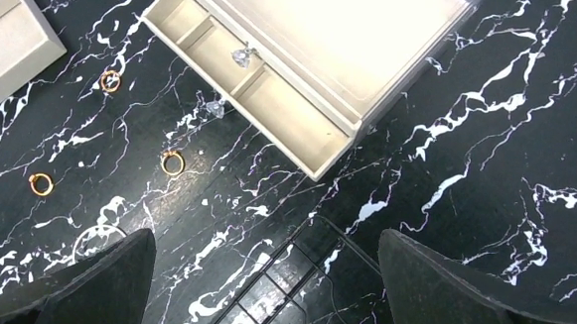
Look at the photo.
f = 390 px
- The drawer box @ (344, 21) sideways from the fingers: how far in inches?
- 2.5 inches to the right
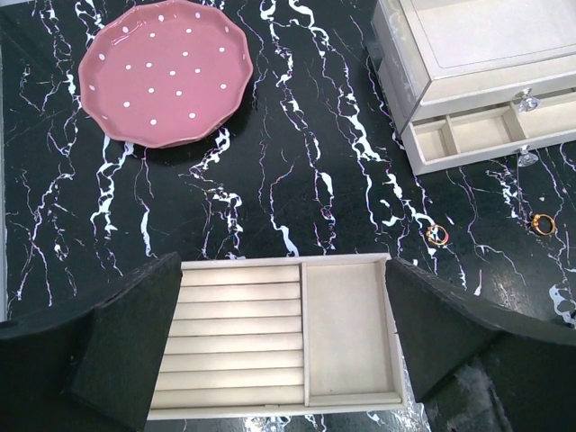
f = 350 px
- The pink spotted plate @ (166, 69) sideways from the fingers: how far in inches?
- 5.7 inches to the left
